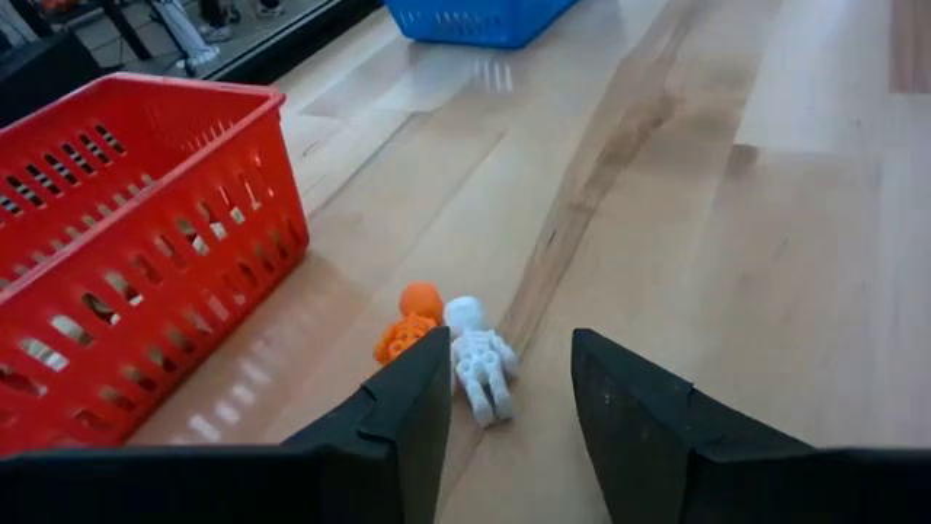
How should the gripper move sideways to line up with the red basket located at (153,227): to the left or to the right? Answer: left
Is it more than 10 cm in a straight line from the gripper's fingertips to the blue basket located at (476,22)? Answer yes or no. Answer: Yes
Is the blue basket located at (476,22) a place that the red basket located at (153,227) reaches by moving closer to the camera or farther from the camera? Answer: farther
